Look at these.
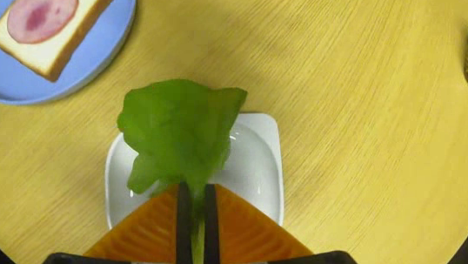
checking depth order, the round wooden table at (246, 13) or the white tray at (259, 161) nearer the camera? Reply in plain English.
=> Of the round wooden table at (246, 13) and the white tray at (259, 161), the one in front from the camera's view is the white tray.
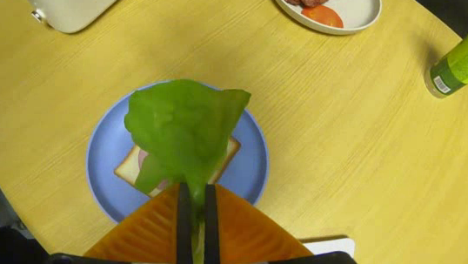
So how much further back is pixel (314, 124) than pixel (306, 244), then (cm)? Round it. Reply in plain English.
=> Subtracting the depth of pixel (306, 244) from that of pixel (314, 124) gives 5 centimetres.
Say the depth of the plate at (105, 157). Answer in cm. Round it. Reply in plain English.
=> The depth of the plate at (105, 157) is 30 centimetres.
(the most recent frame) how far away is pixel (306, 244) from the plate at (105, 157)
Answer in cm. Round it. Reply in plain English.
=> Going straight from the plate at (105, 157) to pixel (306, 244) covers 25 centimetres.
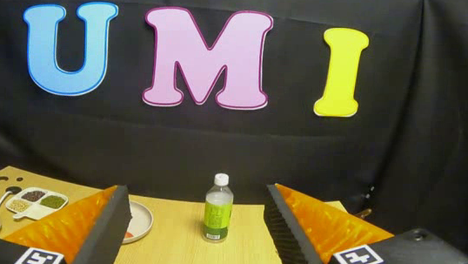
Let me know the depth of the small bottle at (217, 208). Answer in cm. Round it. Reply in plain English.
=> From where the picture was taken, the small bottle at (217, 208) is about 60 centimetres away.
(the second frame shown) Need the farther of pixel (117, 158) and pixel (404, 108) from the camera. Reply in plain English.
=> Of pixel (117, 158) and pixel (404, 108), the one sitting further away is pixel (404, 108).
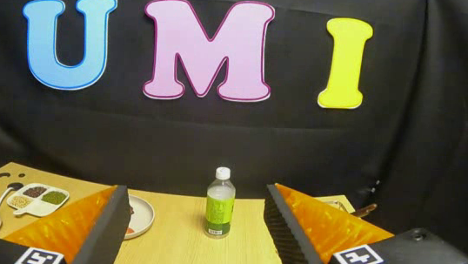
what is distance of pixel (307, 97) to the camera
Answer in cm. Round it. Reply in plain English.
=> From the viewpoint of this photo, pixel (307, 97) is 82 centimetres away.
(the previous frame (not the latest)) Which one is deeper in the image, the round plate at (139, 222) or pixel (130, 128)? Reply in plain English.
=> From the camera's viewpoint, the farther of pixel (130, 128) and the round plate at (139, 222) is pixel (130, 128).
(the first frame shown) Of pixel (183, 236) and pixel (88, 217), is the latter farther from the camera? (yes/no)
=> Yes
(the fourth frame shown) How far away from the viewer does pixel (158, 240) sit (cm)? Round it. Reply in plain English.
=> The z-distance from the camera to pixel (158, 240) is 61 centimetres.
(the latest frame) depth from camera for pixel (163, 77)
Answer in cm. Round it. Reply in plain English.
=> From where the picture was taken, pixel (163, 77) is about 77 centimetres away.
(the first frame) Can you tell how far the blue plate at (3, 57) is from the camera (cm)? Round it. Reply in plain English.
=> The blue plate at (3, 57) sits 20 centimetres from the camera.
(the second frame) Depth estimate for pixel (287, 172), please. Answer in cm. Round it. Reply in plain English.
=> From the lens, pixel (287, 172) is about 33 centimetres away.
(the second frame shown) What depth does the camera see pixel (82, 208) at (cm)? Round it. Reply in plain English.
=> Pixel (82, 208) has a depth from the camera of 29 centimetres.
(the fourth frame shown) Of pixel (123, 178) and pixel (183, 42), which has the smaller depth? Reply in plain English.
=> Pixel (123, 178) and pixel (183, 42) differ in depth, and the closer of them is pixel (183, 42).
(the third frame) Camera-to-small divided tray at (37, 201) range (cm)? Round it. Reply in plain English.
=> Looking through the camera, the small divided tray at (37, 201) is about 67 centimetres away.
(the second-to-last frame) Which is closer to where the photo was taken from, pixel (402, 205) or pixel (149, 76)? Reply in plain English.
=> Pixel (402, 205) and pixel (149, 76) differ in depth, and the closer of them is pixel (149, 76).
